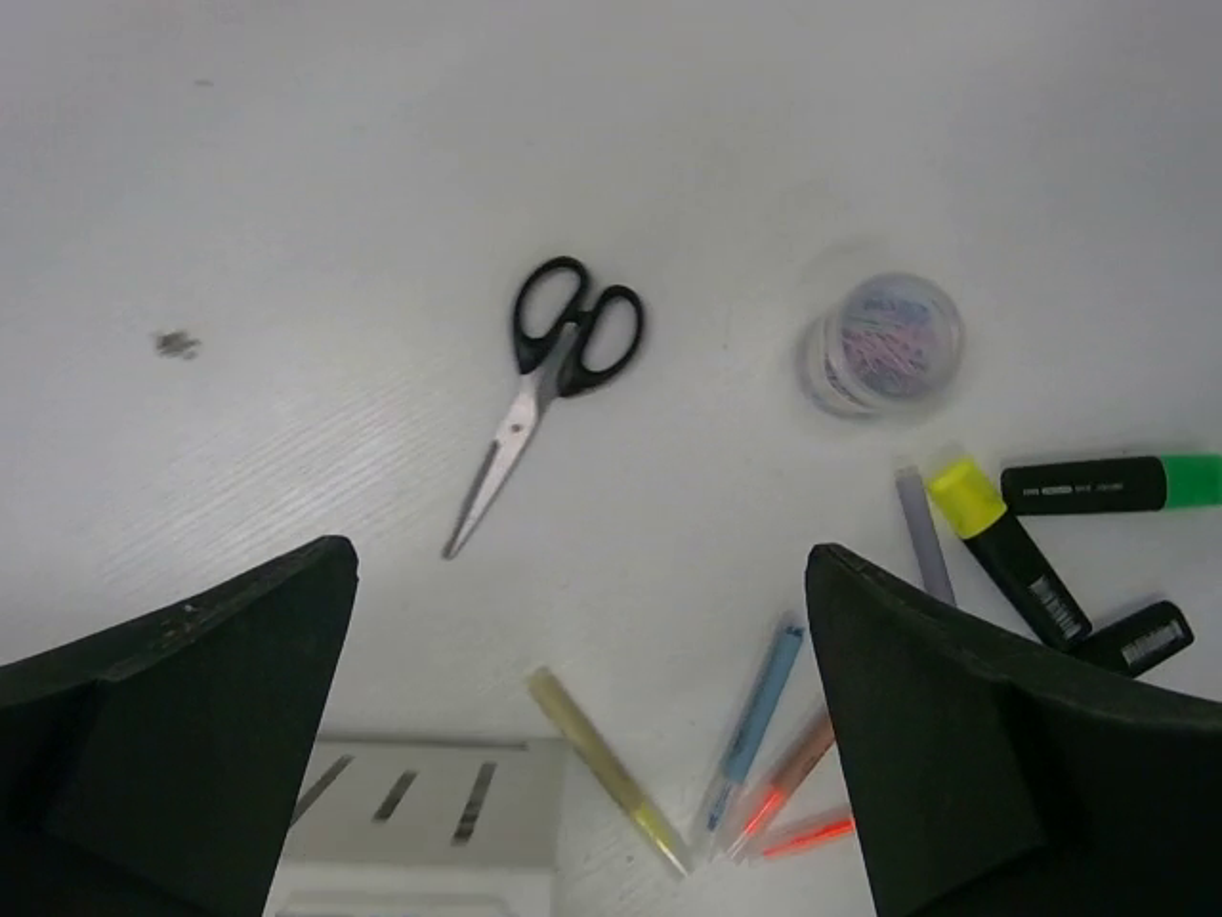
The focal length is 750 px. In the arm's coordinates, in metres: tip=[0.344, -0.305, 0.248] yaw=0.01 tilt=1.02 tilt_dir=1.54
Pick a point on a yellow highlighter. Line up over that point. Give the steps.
Yellow highlighter: at (545, 686)
Spot straight below the gripper: (563, 563)
Offset right in the image ≈ -0.008 m
Offset up in the image ≈ -0.059 m
Image right, in the arm's axes = (cos(yaw), sin(yaw)) = (cos(0.01), sin(0.01)) = (1.000, 0.010)
Image up, in the arm's axes = (-sin(yaw), cos(yaw)) = (-0.010, 1.000)
Move = offset right * image right + offset up * image up = -0.008 * (1.000, 0.010) + (-0.059) * (-0.010, 1.000) = (-0.007, -0.059) m
Target = tip + move = (0.344, -0.305) + (-0.007, -0.059) = (0.337, -0.364) m
Length of the move = sqrt((-0.007)^2 + (-0.059)^2) = 0.059 m
Lined up to begin with (within 0.02 m)? 0.059 >= 0.02, so no
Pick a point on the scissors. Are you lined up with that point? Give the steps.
Scissors: at (554, 367)
Spot straight below the gripper: (563, 563)
Offset right in the image ≈ -0.006 m
Offset up in the image ≈ 0.093 m
Image right, in the arm's axes = (cos(yaw), sin(yaw)) = (cos(0.01), sin(0.01)) = (1.000, 0.010)
Image up, in the arm's axes = (-sin(yaw), cos(yaw)) = (-0.010, 1.000)
Move = offset right * image right + offset up * image up = -0.006 * (1.000, 0.010) + 0.093 * (-0.010, 1.000) = (-0.007, 0.093) m
Target = tip + move = (0.344, -0.305) + (-0.007, 0.093) = (0.337, -0.212) m
Length of the move = sqrt((-0.007)^2 + 0.093^2) = 0.093 m
Lined up (within 0.02 m)? 0.093 >= 0.02, so no
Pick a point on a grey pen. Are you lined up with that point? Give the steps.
Grey pen: at (909, 488)
Spot straight below the gripper: (563, 563)
Offset right in the image ≈ 0.169 m
Offset up in the image ≈ 0.037 m
Image right, in the arm's axes = (cos(yaw), sin(yaw)) = (cos(0.01), sin(0.01)) = (1.000, 0.010)
Image up, in the arm's axes = (-sin(yaw), cos(yaw)) = (-0.010, 1.000)
Move = offset right * image right + offset up * image up = 0.169 * (1.000, 0.010) + 0.037 * (-0.010, 1.000) = (0.169, 0.039) m
Target = tip + move = (0.344, -0.305) + (0.169, 0.039) = (0.513, -0.266) m
Length of the move = sqrt(0.169^2 + 0.039^2) = 0.173 m
Lined up (within 0.02 m)? 0.173 >= 0.02, so no
